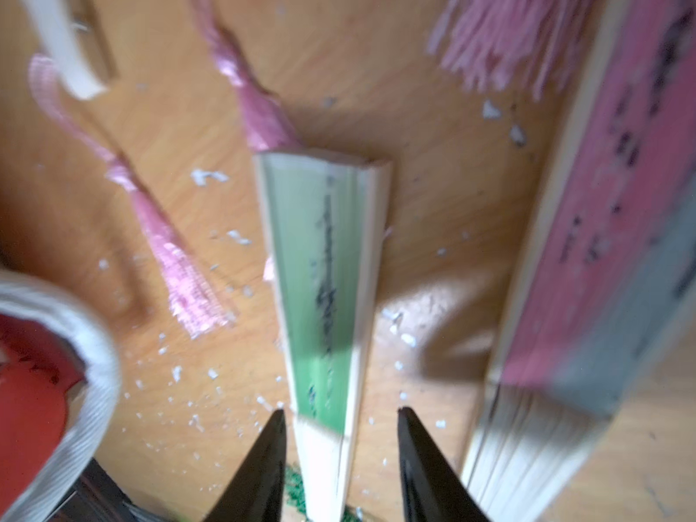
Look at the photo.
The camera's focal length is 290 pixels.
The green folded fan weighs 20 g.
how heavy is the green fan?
The green fan weighs 20 g.

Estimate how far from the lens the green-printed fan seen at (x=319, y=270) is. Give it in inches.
3.6 in

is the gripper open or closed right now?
Open, nothing between the fingers.

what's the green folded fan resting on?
The green folded fan is lying on a wooden surface.

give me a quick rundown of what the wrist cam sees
Folded fans with pink tassels lie on a wooden surface scattered with small pale flecks. A green one sits near the middle and a bigger-looking pink and grey one is on the right. At the left edge there's a red thing with a thick white rim, and two dark gripper fingertips poke in from the bottom.

